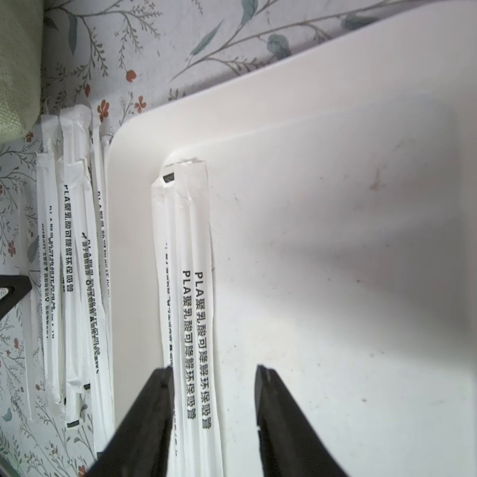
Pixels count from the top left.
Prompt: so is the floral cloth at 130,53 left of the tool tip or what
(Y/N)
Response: Y

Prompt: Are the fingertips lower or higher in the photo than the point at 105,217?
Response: In the photo, the fingertips appear lower than the point at 105,217.

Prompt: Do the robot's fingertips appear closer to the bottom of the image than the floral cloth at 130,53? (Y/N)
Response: Y.

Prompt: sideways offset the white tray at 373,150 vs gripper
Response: Roughly 7.7 centimetres right.

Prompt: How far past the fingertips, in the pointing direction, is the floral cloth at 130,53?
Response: That'd be 19.3 centimetres.

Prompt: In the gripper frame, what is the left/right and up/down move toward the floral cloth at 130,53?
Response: Go 7.0 centimetres left and 11.3 centimetres up.

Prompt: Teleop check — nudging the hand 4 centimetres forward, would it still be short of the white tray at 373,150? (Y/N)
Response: Y

